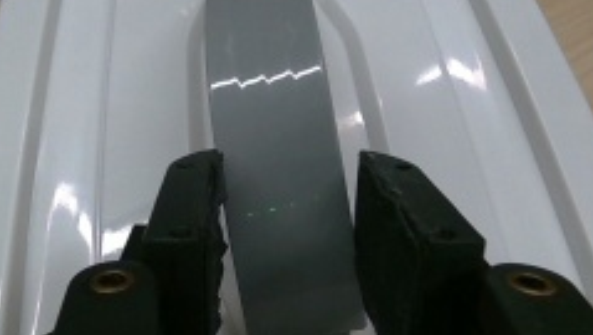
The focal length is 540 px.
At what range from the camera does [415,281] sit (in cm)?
7.8

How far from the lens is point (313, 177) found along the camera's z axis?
0.121 m

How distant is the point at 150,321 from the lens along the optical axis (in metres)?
0.063

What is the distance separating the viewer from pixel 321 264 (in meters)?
0.115

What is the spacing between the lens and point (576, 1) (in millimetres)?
379

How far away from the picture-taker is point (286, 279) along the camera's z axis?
0.115 metres

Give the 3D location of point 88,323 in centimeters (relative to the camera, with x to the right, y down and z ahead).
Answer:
(-2.5, 1.9, 6.2)

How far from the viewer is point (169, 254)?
0.246 feet

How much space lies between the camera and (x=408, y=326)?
0.081 meters

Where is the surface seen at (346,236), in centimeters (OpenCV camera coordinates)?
(1.0, 1.5, 11.6)

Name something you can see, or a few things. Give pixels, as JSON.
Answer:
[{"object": "glossy lid", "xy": [78, 98]}, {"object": "grey handle", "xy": [281, 182]}]
